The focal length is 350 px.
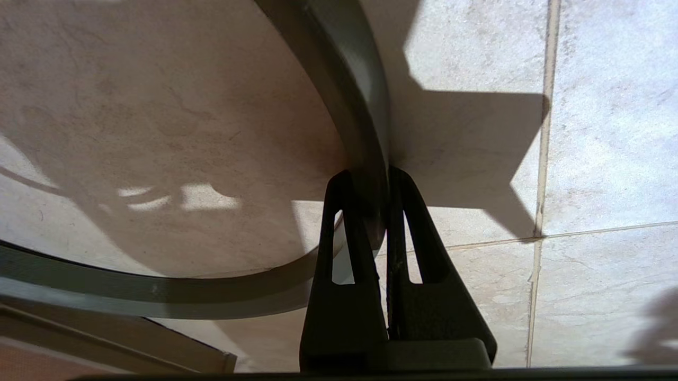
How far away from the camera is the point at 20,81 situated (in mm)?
106

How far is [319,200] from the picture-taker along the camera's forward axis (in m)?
0.143

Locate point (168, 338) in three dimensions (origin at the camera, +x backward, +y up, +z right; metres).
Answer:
(-0.295, -0.125, -0.146)

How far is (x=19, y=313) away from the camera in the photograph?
0.223 meters

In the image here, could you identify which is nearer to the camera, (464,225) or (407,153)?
(407,153)

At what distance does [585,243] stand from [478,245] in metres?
0.046

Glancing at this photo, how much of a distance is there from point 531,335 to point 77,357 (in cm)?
32.7

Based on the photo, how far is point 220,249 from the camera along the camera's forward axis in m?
0.181

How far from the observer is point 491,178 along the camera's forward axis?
0.408 ft

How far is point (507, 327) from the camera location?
0.237 m

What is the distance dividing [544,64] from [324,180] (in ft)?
0.260

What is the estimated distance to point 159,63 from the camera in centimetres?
9.7

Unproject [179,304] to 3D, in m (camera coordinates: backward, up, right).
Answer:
(-0.209, -0.068, -0.097)

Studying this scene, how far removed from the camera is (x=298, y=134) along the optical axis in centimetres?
11.5

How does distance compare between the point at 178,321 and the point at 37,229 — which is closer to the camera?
the point at 37,229

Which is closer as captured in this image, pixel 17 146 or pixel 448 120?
pixel 448 120

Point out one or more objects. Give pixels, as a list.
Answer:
- grey ring [360, 106]

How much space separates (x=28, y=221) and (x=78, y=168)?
71 millimetres
